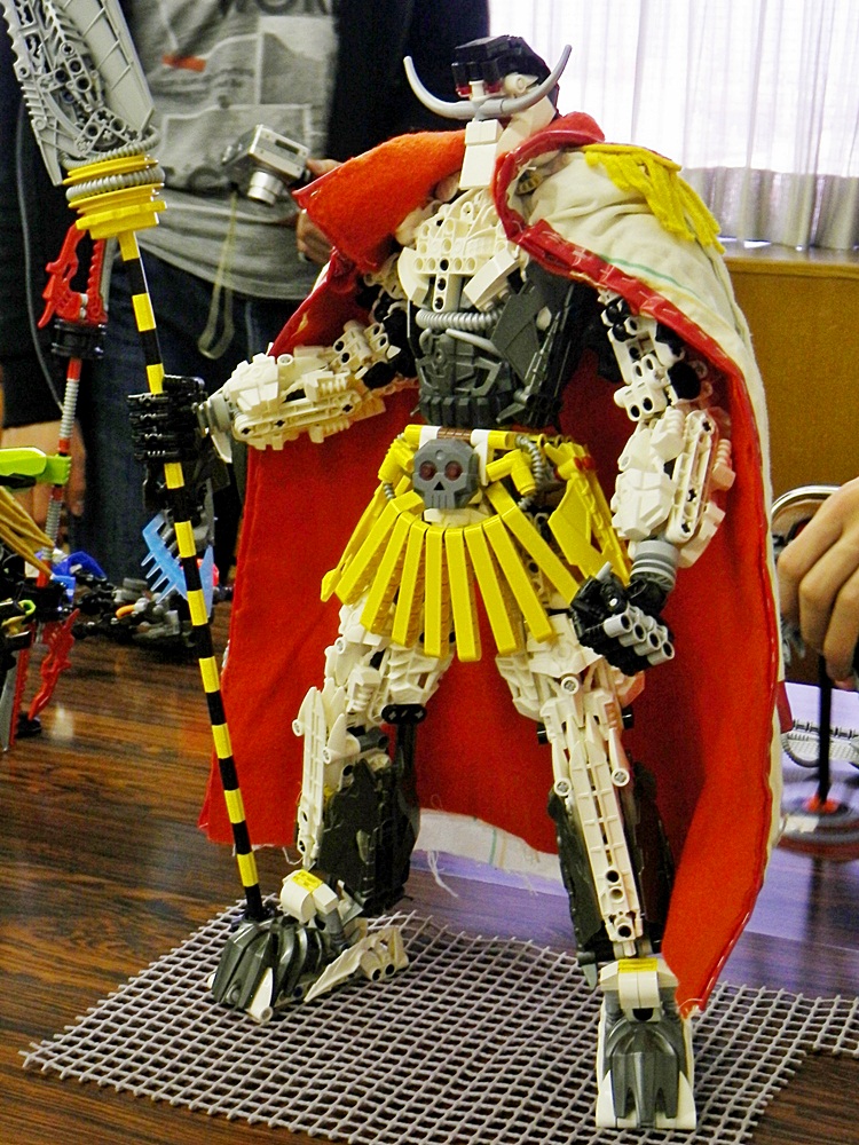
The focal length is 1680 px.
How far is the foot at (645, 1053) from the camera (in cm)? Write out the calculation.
Endpoints: (646, 955), (645, 1128)
True span: about 7.2 cm
Apparent span = sqrt((646 - 645)^2 + (1128 - 955)^2) = 173 px
Distance = focal length * true span / apparent span = 1680 * 7.2 / 173 = 69.9 cm
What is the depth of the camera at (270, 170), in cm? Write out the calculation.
Endpoints: (238, 193), (297, 142)
True span: about 8.0 cm
Apparent span = sqrt((297 - 238)^2 + (193 - 142)^2) = 78 px
Distance = focal length * true span / apparent span = 1680 * 8.0 / 78 = 172.3 cm
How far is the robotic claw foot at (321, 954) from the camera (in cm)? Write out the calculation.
Endpoints: (211, 994), (396, 927)
True span: about 9.0 cm
Apparent span = sqrt((396 - 211)^2 + (994 - 927)^2) = 197 px
Distance = focal length * true span / apparent span = 1680 * 9.0 / 197 = 76.8 cm
